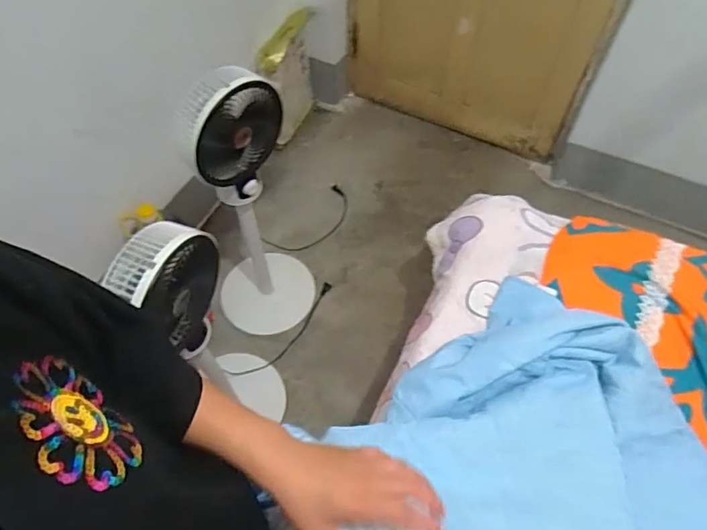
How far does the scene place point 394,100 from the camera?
224.7 cm

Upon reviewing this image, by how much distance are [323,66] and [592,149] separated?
103.2 cm

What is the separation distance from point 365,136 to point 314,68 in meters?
0.32

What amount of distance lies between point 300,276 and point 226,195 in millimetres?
570

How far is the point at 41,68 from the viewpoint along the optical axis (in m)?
0.98

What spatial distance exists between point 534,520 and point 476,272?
497mm

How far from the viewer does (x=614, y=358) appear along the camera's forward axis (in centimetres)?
90.7

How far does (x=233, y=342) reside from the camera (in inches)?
62.24

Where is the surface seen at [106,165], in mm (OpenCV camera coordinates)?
(-516, -208, 1097)

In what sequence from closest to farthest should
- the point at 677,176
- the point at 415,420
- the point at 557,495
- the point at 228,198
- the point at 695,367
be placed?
the point at 557,495, the point at 415,420, the point at 695,367, the point at 228,198, the point at 677,176

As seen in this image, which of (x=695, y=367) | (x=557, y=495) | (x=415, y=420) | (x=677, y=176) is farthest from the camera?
(x=677, y=176)

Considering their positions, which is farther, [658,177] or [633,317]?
[658,177]

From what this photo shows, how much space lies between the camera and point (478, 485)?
767mm

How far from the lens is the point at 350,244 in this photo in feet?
5.83

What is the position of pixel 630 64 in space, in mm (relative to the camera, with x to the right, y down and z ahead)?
(839, -608, 1589)

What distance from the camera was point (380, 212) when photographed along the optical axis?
1.93 metres

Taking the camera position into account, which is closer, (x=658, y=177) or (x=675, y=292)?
(x=675, y=292)

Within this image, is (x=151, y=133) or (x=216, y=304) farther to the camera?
(x=216, y=304)

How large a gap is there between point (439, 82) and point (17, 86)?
1.47 m

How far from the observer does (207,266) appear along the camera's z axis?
86.8cm

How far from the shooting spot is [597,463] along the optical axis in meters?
0.79

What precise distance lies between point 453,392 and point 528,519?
0.707 feet

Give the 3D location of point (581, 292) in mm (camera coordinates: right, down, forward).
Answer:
(452, 54, 1040)
